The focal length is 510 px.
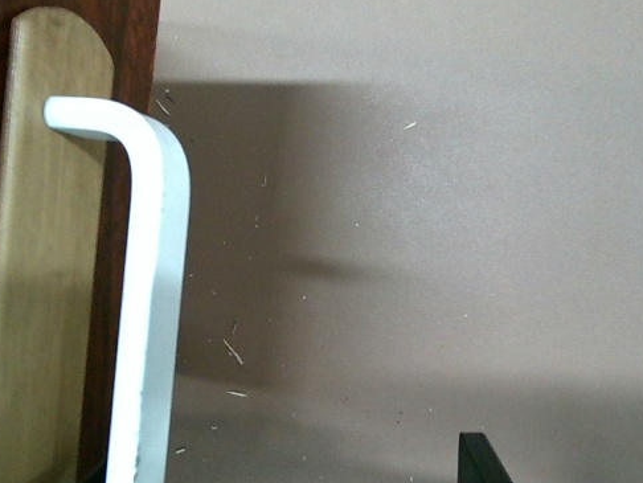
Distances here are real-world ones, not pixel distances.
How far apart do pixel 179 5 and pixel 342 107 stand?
114 millimetres

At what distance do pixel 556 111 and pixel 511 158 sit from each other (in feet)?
0.095

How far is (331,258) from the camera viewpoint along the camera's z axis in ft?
0.870

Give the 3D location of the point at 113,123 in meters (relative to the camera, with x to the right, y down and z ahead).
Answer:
(-0.043, -0.024, 0.108)

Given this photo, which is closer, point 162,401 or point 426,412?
point 162,401

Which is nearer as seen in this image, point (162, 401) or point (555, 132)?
point (162, 401)

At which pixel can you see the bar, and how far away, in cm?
[152, 331], 10.5 cm

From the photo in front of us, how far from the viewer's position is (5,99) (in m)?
0.114

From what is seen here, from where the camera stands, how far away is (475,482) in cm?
12.6

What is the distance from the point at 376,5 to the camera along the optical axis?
0.262m

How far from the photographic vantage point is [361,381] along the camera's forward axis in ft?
0.849

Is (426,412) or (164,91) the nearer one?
(426,412)

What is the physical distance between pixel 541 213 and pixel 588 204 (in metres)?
0.021

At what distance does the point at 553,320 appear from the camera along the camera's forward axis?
23.3 cm

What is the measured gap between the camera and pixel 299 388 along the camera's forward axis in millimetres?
268

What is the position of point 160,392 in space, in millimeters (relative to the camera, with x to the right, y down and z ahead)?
(-34, 32, 110)

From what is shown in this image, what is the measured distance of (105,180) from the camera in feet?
0.459

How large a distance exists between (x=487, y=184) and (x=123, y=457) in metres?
0.197
